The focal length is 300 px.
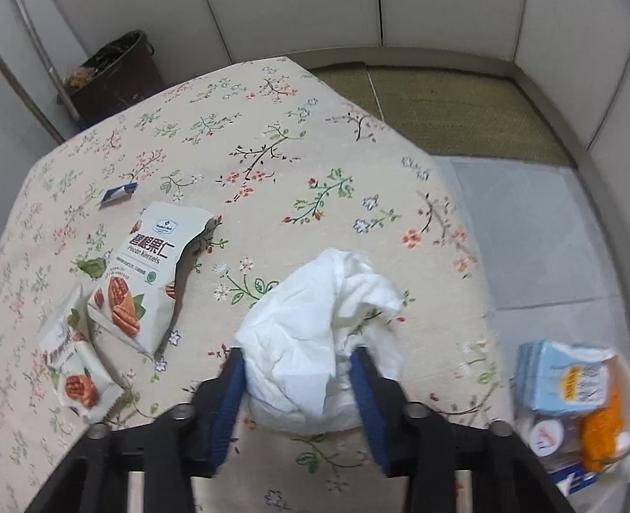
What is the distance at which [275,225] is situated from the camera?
0.18 m

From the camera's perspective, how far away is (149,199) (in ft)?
0.68

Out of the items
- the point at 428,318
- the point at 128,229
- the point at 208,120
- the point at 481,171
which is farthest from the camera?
the point at 481,171

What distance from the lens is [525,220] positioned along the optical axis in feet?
1.43

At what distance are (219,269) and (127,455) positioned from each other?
122 millimetres

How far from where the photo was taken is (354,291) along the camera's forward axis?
0.334 ft

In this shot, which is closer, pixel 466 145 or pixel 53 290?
pixel 53 290

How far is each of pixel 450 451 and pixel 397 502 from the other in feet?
0.26

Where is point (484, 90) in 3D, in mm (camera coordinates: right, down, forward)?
(468, -463, 621)

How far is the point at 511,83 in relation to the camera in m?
0.64

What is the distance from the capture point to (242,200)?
0.19m

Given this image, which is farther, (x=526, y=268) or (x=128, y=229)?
(x=526, y=268)

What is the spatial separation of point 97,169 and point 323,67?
0.67m

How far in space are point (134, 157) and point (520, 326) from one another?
0.54m

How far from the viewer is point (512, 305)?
37.4cm

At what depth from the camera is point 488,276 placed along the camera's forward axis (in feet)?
1.32

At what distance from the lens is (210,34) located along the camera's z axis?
1.849ft

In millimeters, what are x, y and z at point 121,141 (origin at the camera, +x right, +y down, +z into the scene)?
(-214, -136, 263)

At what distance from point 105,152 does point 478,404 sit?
0.40 meters

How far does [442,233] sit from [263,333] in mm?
116

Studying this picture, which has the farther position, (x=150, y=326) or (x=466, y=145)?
(x=466, y=145)

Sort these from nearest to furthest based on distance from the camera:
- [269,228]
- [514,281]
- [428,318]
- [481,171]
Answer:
[428,318] → [269,228] → [514,281] → [481,171]

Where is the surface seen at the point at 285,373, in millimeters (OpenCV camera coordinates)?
(-10, 38, 91)
